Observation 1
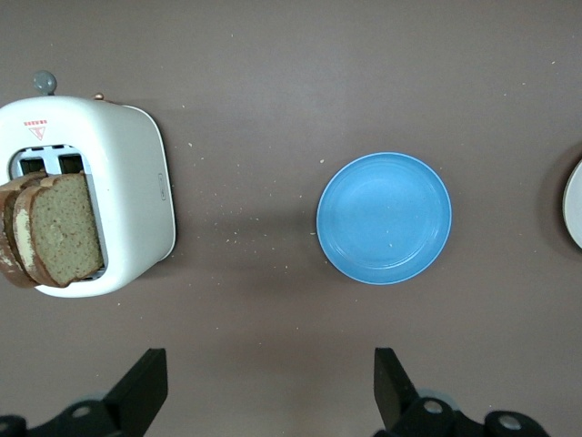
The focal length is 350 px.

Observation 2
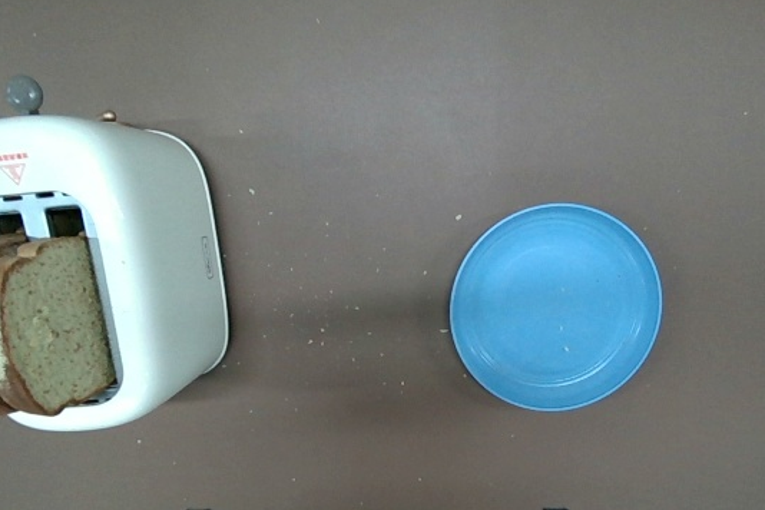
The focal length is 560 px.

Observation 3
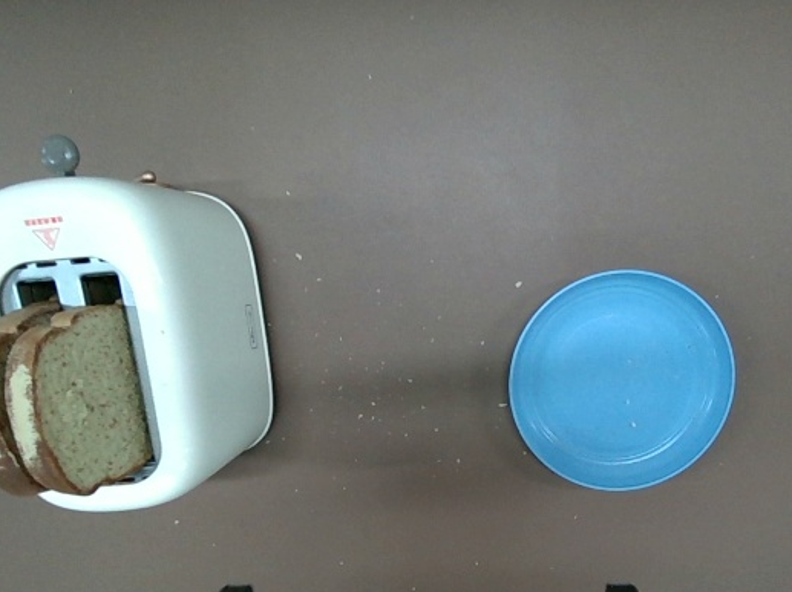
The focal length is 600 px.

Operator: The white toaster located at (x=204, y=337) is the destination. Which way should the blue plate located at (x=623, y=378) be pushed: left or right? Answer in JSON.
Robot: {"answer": "left"}
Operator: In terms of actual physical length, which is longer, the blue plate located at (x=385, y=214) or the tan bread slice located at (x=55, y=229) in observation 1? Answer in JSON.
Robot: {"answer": "blue plate"}
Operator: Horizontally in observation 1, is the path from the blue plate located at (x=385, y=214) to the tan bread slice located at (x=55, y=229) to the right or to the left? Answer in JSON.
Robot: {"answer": "left"}
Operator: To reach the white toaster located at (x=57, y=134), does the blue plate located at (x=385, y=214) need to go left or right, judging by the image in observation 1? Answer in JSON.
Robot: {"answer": "left"}
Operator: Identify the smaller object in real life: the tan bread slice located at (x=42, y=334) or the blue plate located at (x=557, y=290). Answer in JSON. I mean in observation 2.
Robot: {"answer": "tan bread slice"}
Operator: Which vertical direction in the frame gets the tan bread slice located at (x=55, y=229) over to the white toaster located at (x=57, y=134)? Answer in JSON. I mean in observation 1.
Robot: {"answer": "up"}
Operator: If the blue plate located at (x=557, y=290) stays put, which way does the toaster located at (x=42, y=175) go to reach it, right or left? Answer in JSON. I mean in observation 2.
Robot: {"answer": "right"}
